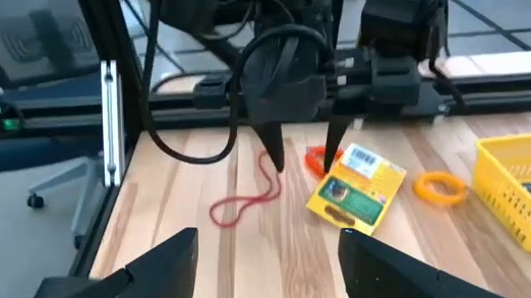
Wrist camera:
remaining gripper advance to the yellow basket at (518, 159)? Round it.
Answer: Approximately 23 centimeters.
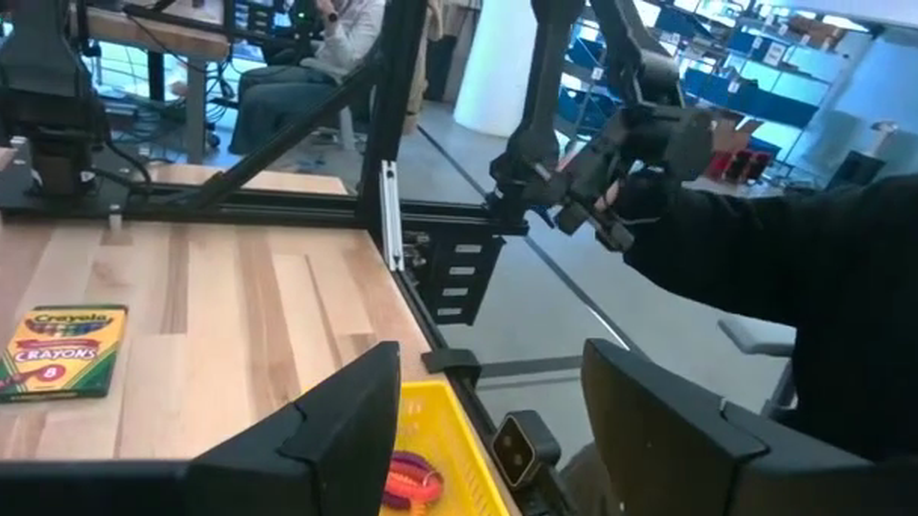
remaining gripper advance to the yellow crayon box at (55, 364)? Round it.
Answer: Approximately 23 centimeters.
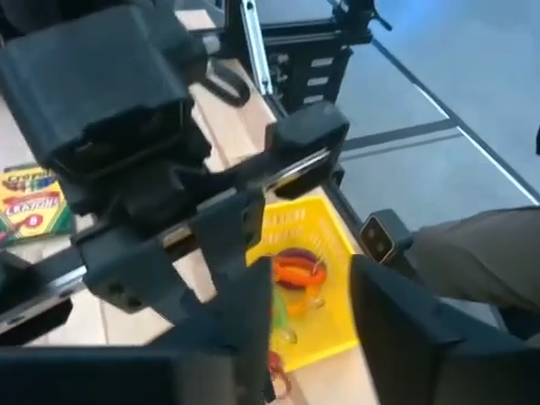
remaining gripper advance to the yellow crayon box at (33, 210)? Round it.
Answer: Approximately 26 centimeters.
